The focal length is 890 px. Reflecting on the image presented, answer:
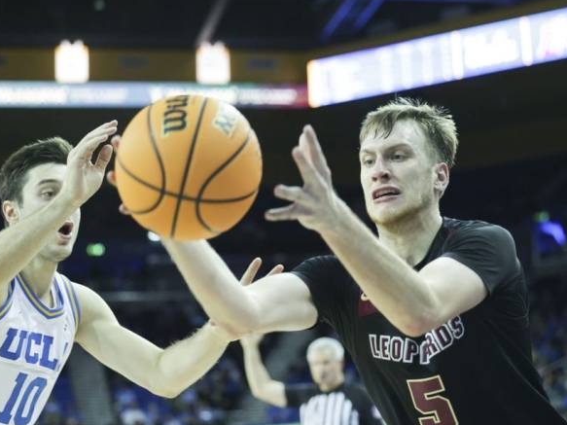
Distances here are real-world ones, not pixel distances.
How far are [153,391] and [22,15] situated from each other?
15.7 metres

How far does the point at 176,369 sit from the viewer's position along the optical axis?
4.43 metres

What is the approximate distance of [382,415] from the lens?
385 cm

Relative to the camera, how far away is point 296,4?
61.5 feet

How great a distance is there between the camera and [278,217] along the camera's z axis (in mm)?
2772

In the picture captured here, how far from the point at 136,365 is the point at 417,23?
17496mm

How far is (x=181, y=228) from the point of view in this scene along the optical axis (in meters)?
3.04

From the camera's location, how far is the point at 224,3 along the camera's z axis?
1708cm

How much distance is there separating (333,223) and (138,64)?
52.6ft

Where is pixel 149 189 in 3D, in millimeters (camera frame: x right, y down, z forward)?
(-457, -80, 3033)

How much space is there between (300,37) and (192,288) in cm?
1818

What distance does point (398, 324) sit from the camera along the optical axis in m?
2.93

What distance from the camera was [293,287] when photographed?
3734 mm

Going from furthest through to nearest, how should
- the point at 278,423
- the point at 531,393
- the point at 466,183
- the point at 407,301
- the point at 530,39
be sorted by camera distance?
the point at 466,183
the point at 278,423
the point at 530,39
the point at 531,393
the point at 407,301

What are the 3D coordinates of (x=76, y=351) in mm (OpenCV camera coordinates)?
(-5281, 3546, 22657)

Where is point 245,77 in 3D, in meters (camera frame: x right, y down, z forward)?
(-0.78, -2.77, 18.29)

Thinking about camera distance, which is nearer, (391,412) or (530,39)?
(391,412)

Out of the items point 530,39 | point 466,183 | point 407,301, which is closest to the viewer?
point 407,301

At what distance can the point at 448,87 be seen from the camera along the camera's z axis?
1789 cm

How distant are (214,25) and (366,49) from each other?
10.5ft

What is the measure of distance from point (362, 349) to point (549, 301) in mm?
20299

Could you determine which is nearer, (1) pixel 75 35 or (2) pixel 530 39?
(2) pixel 530 39

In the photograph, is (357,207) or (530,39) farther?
(357,207)
